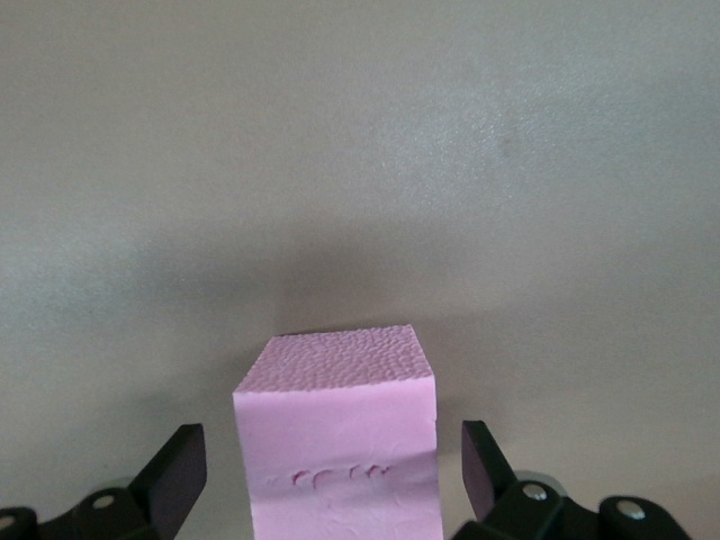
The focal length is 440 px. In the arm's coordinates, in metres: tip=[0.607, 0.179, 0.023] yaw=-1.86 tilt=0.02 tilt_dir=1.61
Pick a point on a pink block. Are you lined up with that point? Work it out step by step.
Pink block: at (338, 438)
Where the gripper would land: (334, 430)
Offset right in the image: about 0.003 m
Offset up in the image: about 0.013 m
Image right, in the arm's axes = (cos(yaw), sin(yaw)) = (cos(-1.86), sin(-1.86)) = (-0.285, -0.958)
Image up, in the arm's axes = (-sin(yaw), cos(yaw)) = (0.958, -0.285)
Move = offset right * image right + offset up * image up = 0.003 * (-0.285, -0.958) + 0.013 * (0.958, -0.285) = (0.012, -0.007) m
Goal = tip + move = (0.607, 0.179) + (0.012, -0.007) = (0.619, 0.172) m
Length of the move = sqrt(0.012^2 + (-0.007)^2) = 0.014 m
Lined up (within 0.02 m)? 0.014 < 0.02, so yes
